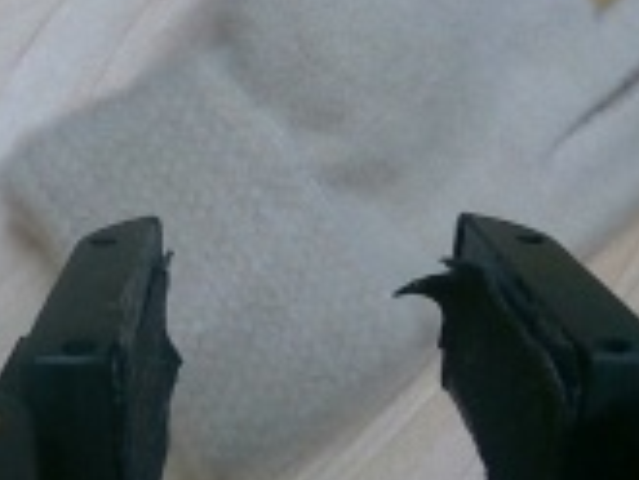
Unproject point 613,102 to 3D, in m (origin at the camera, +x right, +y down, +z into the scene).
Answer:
(0.070, -0.033, 0.212)

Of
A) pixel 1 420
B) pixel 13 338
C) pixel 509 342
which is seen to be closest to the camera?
pixel 1 420

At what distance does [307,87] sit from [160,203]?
3.9 cm

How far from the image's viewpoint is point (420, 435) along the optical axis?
0.169 meters

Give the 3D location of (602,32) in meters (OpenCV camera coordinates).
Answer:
(0.067, -0.049, 0.210)

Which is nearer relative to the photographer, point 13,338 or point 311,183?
point 13,338

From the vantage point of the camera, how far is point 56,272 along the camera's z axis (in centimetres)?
16.4

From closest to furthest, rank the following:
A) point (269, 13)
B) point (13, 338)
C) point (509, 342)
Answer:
point (509, 342) < point (13, 338) < point (269, 13)

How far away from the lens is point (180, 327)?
0.522 ft

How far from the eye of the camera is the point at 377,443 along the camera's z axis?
166mm

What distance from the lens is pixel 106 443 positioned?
0.247 ft

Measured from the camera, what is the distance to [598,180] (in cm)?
20.2

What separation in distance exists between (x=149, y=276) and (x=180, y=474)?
0.227 feet

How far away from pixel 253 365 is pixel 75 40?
8.3cm

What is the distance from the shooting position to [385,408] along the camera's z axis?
6.68 inches

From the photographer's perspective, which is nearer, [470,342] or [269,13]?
[470,342]

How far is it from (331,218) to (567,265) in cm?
8.8

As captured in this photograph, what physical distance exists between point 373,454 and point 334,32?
0.087 metres

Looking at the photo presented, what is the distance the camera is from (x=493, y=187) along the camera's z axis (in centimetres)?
19.4

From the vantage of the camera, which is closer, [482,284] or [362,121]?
[482,284]

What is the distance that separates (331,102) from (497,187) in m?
0.044

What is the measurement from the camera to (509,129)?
0.200m

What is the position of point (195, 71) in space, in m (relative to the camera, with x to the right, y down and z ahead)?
(-0.026, -0.035, 0.179)
